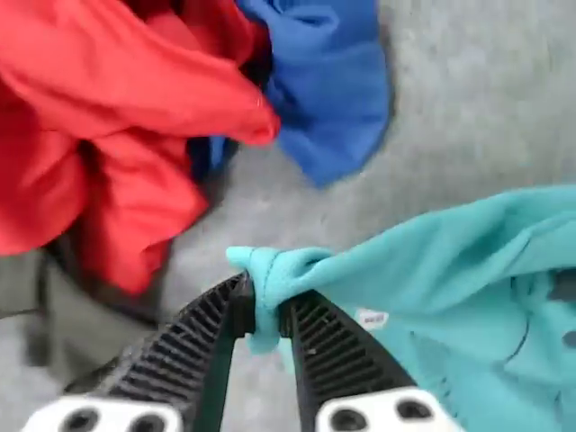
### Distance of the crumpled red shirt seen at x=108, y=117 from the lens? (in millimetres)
199 millimetres

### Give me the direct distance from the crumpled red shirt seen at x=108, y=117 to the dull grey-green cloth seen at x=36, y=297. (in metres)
0.121 metres

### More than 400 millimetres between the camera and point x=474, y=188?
Nope

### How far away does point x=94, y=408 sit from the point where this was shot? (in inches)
2.9 inches

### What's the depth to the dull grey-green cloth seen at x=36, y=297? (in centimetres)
24.2 centimetres

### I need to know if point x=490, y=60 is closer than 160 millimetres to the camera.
Nope

